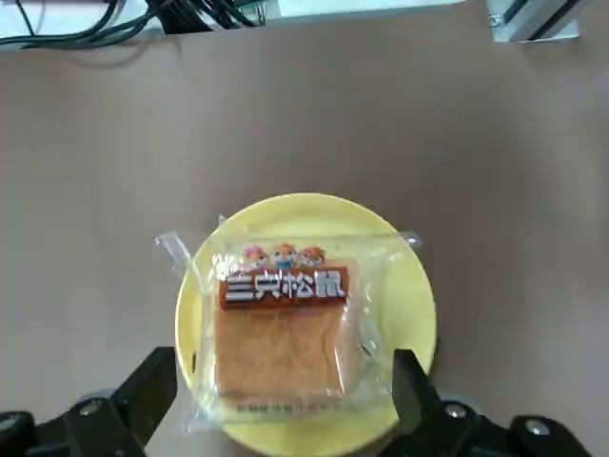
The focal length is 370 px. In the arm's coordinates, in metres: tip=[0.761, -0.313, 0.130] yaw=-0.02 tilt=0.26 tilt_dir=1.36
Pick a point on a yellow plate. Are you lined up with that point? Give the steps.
Yellow plate: at (295, 214)
Going straight down, the gripper lands at: (288, 334)
Offset right in the picture ≈ 0.003 m
Offset up in the picture ≈ 0.080 m
Picture right, in the arm's axes = (cos(yaw), sin(yaw)) = (cos(-0.02), sin(-0.02)) = (1.000, -0.020)
Picture up, in the arm's axes = (-sin(yaw), cos(yaw)) = (0.020, 1.000)
Move = offset right * picture right + offset up * picture up = 0.003 * (1.000, -0.020) + 0.080 * (0.020, 1.000) = (0.005, 0.080) m
Goal = tip + move = (0.761, -0.313) + (0.005, 0.080) = (0.766, -0.233) m
Distance to move = sqrt(0.005^2 + 0.080^2) = 0.080 m
Lined up (within 0.02 m)? 0.080 >= 0.02, so no
